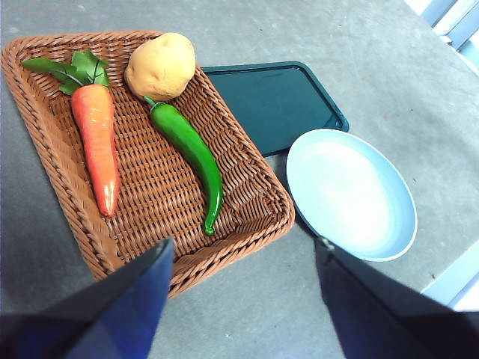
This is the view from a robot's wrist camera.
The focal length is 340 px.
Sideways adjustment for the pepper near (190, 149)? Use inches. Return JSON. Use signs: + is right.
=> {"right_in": -2.3}
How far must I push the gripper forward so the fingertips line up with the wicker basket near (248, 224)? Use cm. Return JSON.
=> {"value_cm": 20.6}
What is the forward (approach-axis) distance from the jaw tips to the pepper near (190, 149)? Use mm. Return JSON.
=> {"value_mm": 242}
